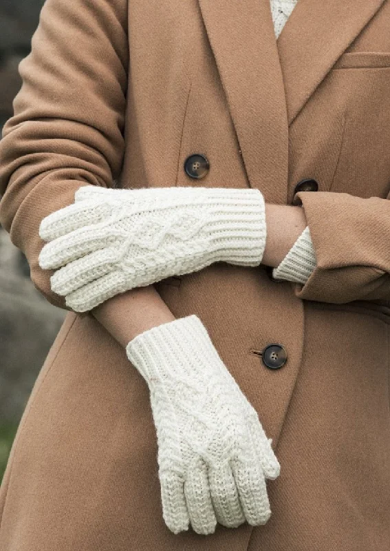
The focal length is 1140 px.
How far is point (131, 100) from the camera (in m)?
1.322
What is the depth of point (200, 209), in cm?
121.6
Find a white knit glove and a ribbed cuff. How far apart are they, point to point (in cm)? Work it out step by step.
White knit glove: at (146, 237), depth ~ 119.8 cm
Ribbed cuff: at (172, 349), depth ~ 117.4 cm
Offset in the image plane ~ 12.0 cm
Depth offset = 119.8 - 117.4 = 2.4 cm
Distance = sqrt(offset in the image plane**2 + depth offset**2) = sqrt(12.0**2 + 2.4**2) = 12.2 cm
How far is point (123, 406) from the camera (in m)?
1.247
